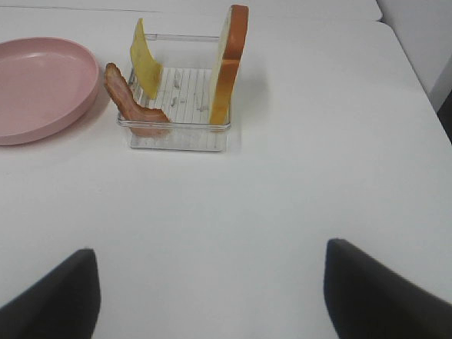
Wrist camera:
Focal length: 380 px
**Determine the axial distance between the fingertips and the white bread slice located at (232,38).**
About 32.9 cm.

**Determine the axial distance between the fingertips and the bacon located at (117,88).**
About 34.2 cm.

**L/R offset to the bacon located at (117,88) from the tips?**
9.2 cm left.

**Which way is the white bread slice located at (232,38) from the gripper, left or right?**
Right.

